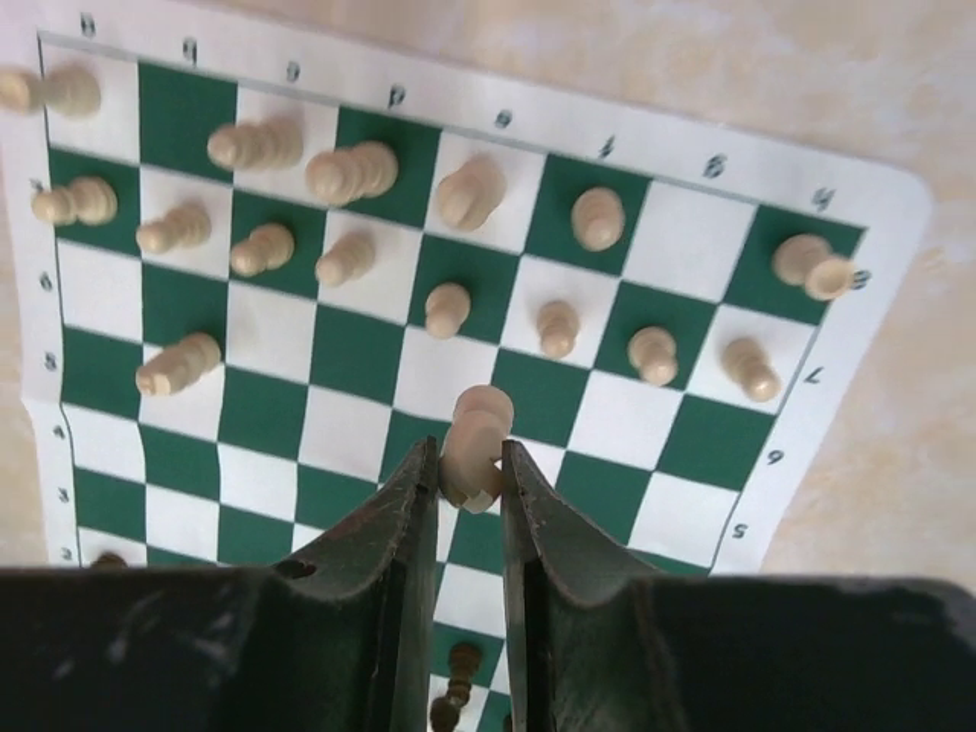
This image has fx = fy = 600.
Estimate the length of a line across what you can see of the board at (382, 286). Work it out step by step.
Physical span: about 34.4 cm
Endpoints: (17, 281), (893, 294)
Span in the image = sqrt((893 - 17)^2 + (294 - 281)^2) = 876 px
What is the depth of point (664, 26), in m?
0.187
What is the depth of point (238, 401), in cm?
25.7
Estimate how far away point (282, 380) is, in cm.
25.1
